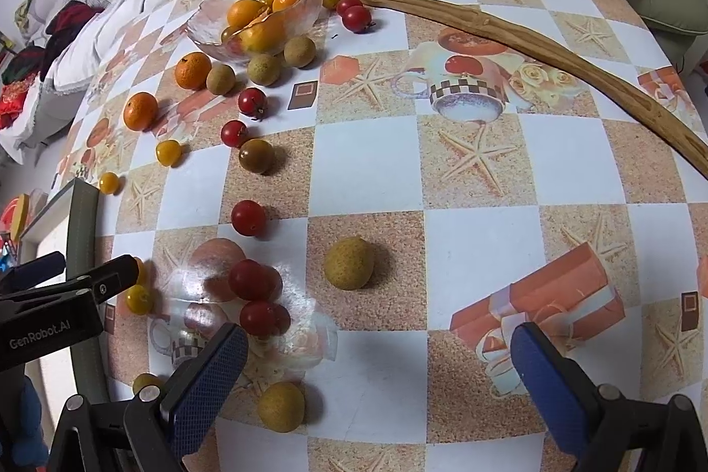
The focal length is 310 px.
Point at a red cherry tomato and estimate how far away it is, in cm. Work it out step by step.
Position in the image: (248, 216)
Edges: (248, 200), (248, 236)
Apparent size = 236 − 200 = 36 px
Physical size ≈ 2.1 cm
Depth = focal length × physical size / apparent size = 310 × 2.1 / 36 = 18.1 cm
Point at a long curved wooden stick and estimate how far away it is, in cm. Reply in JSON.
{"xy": [471, 21], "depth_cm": 19.2}
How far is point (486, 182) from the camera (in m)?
0.169
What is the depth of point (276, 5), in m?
0.205
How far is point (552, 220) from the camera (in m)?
0.158
